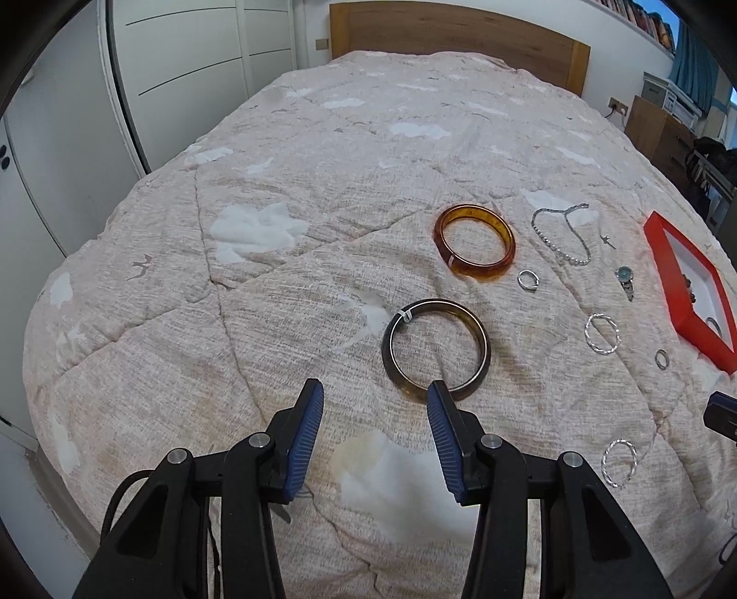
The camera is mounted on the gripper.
> Find the distance between point [346, 349] and the camera. Tell me briefly.
Point [346, 349] sits about 7.5 inches away.
> Find the distance between point [485, 225] and the camera. Tell me briefly.
Point [485, 225] sits about 9.6 inches away.
> Find the distance between point [303, 228] and the camera. Tell me briefly.
Point [303, 228] sits about 9.6 inches away.
> Find the distance between point [616, 342] and the camera. Tell me briefly.
Point [616, 342] sits about 7.2 inches away.
> Find the distance between point [520, 296] and the camera. Tell me briefly.
Point [520, 296] sits about 8.3 inches away.
> Find the distance between point [575, 327] and the camera. Tell me briefly.
Point [575, 327] sits about 7.6 inches away.
> Point [227, 430] is how far from the camera? Tell me briefly.
5.9 inches.
> Determine the distance from point [227, 430] to point [303, 228]. Tell me briefly.
Best guess: 7.0 inches.
